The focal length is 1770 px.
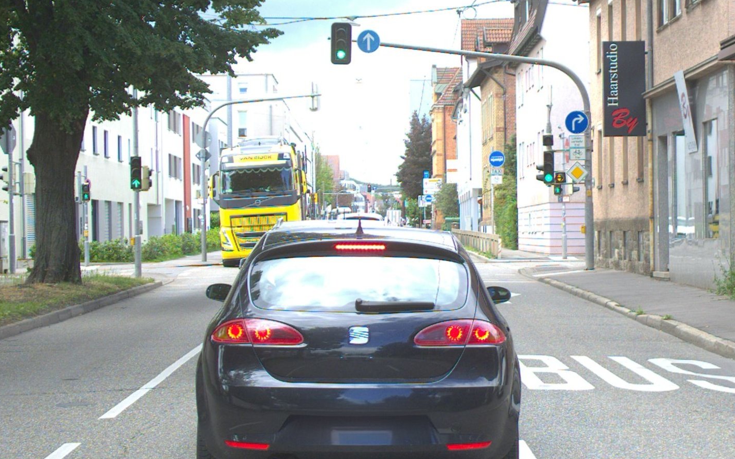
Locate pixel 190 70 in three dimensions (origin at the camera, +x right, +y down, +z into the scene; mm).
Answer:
(-3446, -3081, 34694)

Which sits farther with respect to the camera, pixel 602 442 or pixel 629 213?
pixel 629 213

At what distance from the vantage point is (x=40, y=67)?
105ft

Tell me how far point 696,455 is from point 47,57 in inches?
917

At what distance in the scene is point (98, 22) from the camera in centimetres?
3155

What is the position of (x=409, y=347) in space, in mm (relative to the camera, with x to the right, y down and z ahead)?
(211, 593, 8982)

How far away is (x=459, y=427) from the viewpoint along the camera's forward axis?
896 cm

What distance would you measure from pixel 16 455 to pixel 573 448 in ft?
12.3

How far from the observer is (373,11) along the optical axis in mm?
44930

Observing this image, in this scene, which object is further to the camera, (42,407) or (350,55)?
(350,55)

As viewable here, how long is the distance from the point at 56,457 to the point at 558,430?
11.9ft

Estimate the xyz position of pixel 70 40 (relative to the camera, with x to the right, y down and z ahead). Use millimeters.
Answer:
(-5276, -3330, 31598)

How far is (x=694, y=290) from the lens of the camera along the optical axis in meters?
31.7

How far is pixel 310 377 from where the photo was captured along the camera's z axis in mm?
8922

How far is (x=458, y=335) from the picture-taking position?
29.6 ft

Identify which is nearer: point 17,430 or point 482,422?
point 482,422

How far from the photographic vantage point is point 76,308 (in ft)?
96.7

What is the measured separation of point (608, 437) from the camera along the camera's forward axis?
41.2ft

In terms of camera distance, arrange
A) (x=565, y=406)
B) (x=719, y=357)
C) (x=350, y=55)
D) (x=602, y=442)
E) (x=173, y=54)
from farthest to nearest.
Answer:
(x=350, y=55), (x=173, y=54), (x=719, y=357), (x=565, y=406), (x=602, y=442)

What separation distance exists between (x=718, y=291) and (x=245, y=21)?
1309 cm

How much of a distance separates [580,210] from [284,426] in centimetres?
5174

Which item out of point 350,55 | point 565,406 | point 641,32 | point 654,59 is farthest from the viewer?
point 350,55

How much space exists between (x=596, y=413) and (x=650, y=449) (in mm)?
2112
